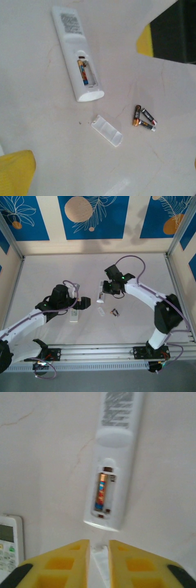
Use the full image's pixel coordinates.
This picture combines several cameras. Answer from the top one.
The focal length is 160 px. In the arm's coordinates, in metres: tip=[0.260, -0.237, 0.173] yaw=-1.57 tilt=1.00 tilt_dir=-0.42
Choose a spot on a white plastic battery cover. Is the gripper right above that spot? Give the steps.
White plastic battery cover: at (107, 130)
Going straight down, the gripper lands at: (53, 164)
Offset right in the picture: about 0.081 m
Offset up in the picture: about 0.055 m
Picture right, in the arm's axes = (cos(yaw), sin(yaw)) = (cos(-1.57), sin(-1.57)) = (0.001, -1.000)
Picture up, in the arm's axes = (-sin(yaw), cos(yaw)) = (1.000, 0.001)
Move = offset right * picture right + offset up * picture up = 0.081 * (0.001, -1.000) + 0.055 * (1.000, 0.001) = (0.055, -0.081) m
Goal = tip + move = (0.260, -0.237) + (0.055, -0.081) = (0.315, -0.318) m
Distance to move = sqrt(0.055^2 + (-0.081)^2) = 0.098 m
Lined up (within 0.02 m)? 0.098 >= 0.02, so no
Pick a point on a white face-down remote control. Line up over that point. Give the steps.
White face-down remote control: at (76, 53)
Going straight down, the gripper lands at: (53, 164)
Offset right in the picture: about 0.008 m
Offset up in the picture: about 0.174 m
Picture right, in the arm's axes = (cos(yaw), sin(yaw)) = (cos(-1.57), sin(-1.57)) = (0.001, -1.000)
Picture up, in the arm's axes = (-sin(yaw), cos(yaw)) = (1.000, 0.001)
Move = offset right * picture right + offset up * picture up = 0.008 * (0.001, -1.000) + 0.174 * (1.000, 0.001) = (0.174, -0.008) m
Goal = tip + move = (0.260, -0.237) + (0.174, -0.008) = (0.434, -0.245) m
Distance to move = sqrt(0.174^2 + (-0.008)^2) = 0.174 m
Lined up already (within 0.02 m)? 0.174 >= 0.02, so no
